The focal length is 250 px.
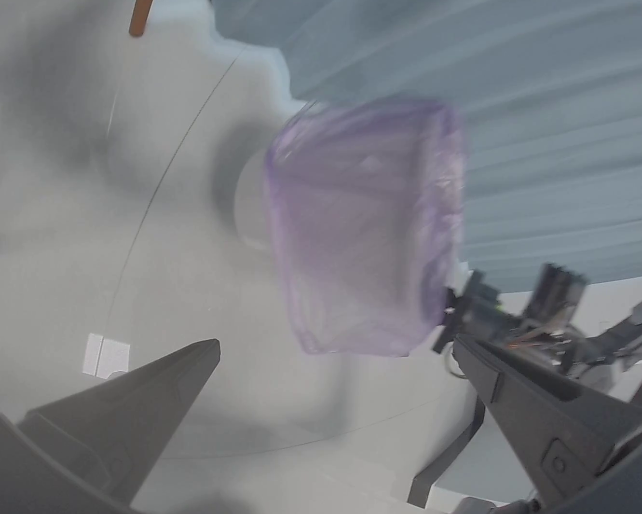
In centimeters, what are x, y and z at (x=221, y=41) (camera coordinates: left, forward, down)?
(22.0, 39.0, -44.5)

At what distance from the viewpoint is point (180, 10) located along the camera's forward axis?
31.5cm

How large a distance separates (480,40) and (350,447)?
104.4 cm

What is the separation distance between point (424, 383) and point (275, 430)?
0.767 meters

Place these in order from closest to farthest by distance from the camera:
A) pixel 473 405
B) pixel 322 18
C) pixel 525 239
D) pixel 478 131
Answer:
pixel 322 18 → pixel 478 131 → pixel 525 239 → pixel 473 405

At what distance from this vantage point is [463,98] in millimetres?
409

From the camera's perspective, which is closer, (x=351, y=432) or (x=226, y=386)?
(x=226, y=386)

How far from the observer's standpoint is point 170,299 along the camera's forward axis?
0.355 metres

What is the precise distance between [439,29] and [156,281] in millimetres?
621

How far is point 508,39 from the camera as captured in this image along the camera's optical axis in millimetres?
295

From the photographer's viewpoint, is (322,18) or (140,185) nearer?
(140,185)

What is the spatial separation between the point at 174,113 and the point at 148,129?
0.057m

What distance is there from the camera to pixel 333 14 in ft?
1.146

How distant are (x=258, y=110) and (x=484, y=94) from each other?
47.8 centimetres

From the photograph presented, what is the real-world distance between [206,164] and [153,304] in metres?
0.245

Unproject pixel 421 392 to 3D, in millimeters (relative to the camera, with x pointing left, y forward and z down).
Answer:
(-417, 966, 587)

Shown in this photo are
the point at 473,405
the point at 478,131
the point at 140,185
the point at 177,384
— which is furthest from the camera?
the point at 473,405

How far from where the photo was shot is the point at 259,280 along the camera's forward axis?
46.9 cm

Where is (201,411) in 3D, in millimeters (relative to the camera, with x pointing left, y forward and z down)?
(200, 373, 267)

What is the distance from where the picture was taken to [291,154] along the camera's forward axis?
0.218 m

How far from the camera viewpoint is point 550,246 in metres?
0.910

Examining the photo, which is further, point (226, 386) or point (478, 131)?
point (478, 131)

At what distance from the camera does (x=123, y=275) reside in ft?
1.008
